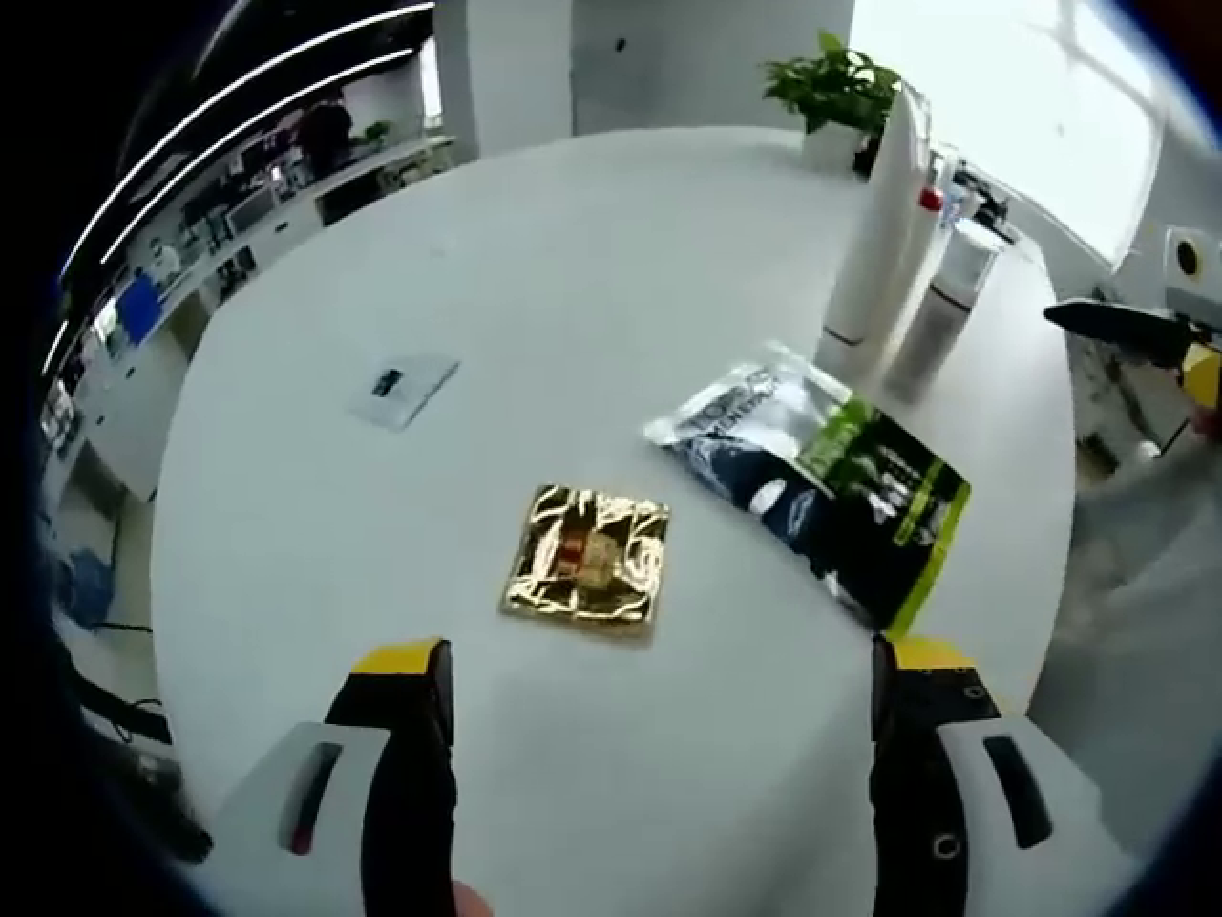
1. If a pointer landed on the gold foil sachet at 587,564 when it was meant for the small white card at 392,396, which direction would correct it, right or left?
Left.
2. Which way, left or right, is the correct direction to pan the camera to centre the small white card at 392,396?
Left.
